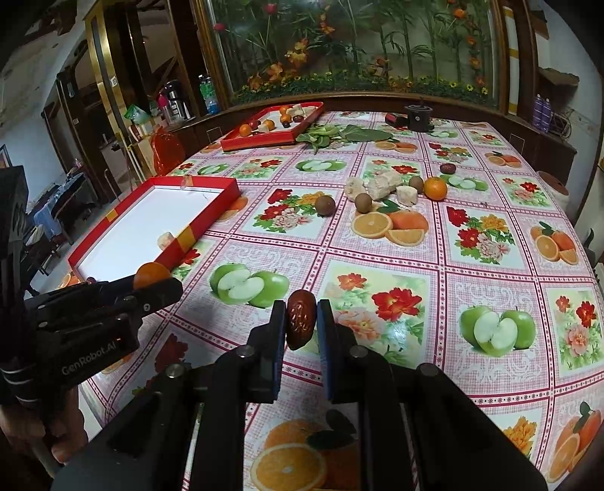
Question: How far from the spot at pixel 195,125 is the dark red date at 301,319? Report lengths in inches. Just the number.
Answer: 65.5

Question: The spot at pixel 397,237 or the dark red date at 301,319: which one is farther away from the camera?
Answer: spot at pixel 397,237

Question: Estimate how far from the lens the spot at pixel 126,338 is. Report lengths in inches. Just the number.
Answer: 3.2

Question: Is the spot at pixel 247,88 nearer to the camera than the spot at pixel 455,142, or the other way round?
Answer: spot at pixel 455,142

